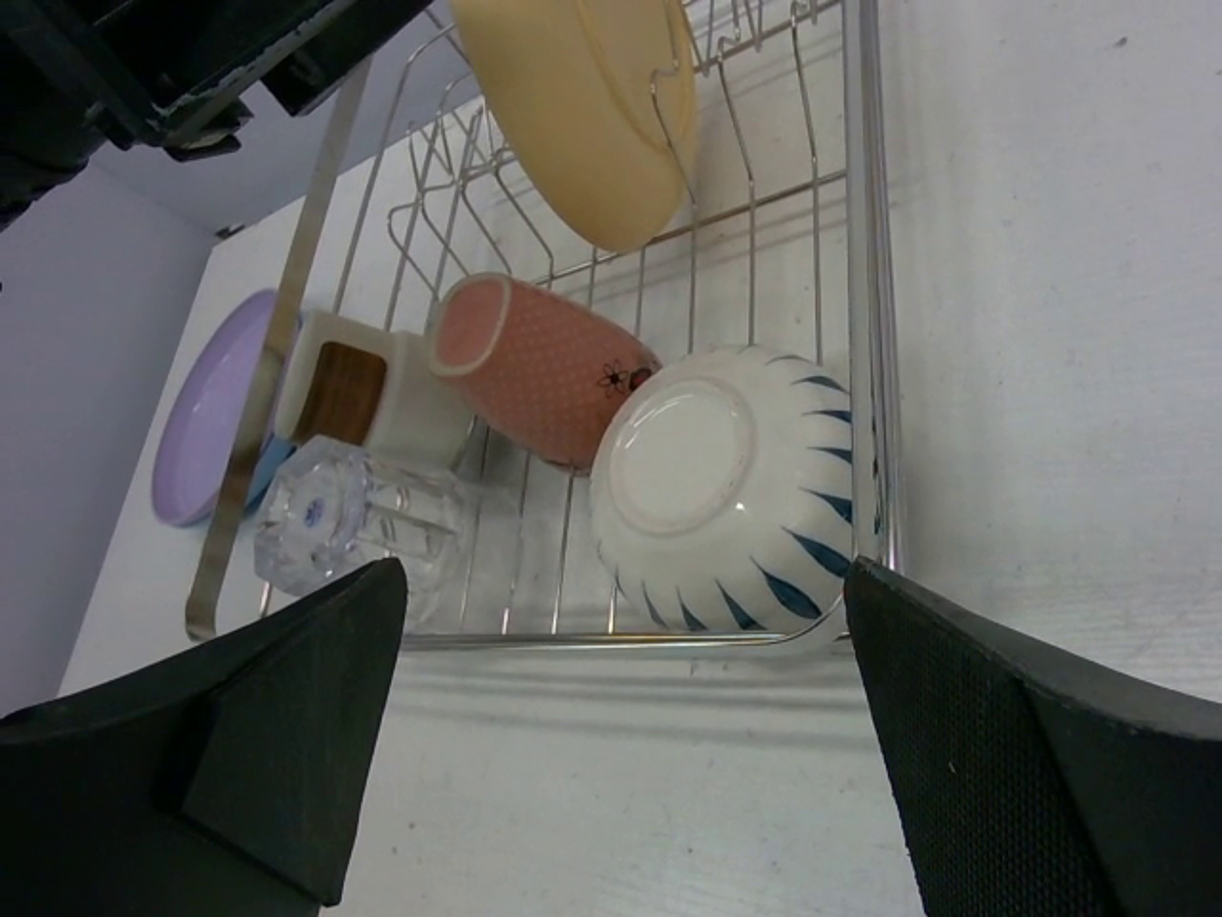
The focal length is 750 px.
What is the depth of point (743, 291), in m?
0.359
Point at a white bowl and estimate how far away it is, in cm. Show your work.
Position in the image: (722, 467)
Edge pixels: (721, 350), (721, 631)
Size in pixels = 631 - 350 = 281 px
Real size: about 9.4 cm
Depth = focal length * real size / size in pixels = 750 * 9.4 / 281 = 25.1 cm
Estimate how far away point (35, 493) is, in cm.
68.7
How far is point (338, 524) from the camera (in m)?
0.286
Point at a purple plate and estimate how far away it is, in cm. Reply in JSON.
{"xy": [201, 428], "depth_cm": 62.9}
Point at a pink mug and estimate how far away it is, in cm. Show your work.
Position in the image: (537, 363)
Edge pixels: (492, 427), (570, 302)
Size in pixels = sqrt((570 - 492)^2 + (427 - 302)^2) = 147 px
Real size: about 5.7 cm
Depth = focal length * real size / size in pixels = 750 * 5.7 / 147 = 29.1 cm
